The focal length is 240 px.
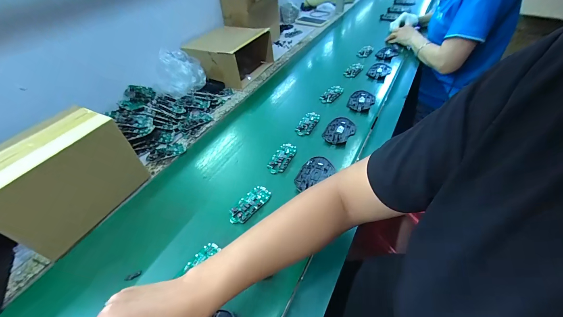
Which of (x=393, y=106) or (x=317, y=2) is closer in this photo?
(x=393, y=106)

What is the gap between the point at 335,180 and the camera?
1.135 ft

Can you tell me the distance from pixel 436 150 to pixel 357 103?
1.725ft

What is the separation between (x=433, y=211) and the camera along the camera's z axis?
25.4 centimetres

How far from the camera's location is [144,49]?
157.3 centimetres

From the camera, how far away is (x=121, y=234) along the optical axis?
48.6cm

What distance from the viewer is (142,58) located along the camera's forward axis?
1622mm

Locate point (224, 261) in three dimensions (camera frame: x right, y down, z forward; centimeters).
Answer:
(-7.2, 13.0, 30.7)

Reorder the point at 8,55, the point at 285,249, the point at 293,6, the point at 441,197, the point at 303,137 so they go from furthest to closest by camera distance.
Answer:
the point at 8,55, the point at 293,6, the point at 303,137, the point at 285,249, the point at 441,197

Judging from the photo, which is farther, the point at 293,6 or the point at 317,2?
the point at 317,2

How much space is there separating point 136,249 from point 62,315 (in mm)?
141

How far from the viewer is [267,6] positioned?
93.5cm

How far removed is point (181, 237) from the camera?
502 mm

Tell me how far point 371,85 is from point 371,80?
3.9 centimetres

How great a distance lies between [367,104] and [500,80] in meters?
0.540

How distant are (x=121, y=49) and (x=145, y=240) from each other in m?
1.555

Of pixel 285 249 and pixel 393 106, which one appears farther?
pixel 393 106

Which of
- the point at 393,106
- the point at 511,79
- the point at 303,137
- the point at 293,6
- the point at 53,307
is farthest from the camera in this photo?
the point at 293,6

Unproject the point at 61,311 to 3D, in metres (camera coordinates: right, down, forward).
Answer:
(-0.379, 0.262, 0.419)

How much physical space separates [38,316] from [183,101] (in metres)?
0.562

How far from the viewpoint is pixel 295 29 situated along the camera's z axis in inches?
47.41

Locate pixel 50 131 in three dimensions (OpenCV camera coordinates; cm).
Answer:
(-41.9, -4.9, 44.2)

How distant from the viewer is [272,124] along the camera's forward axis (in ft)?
2.549
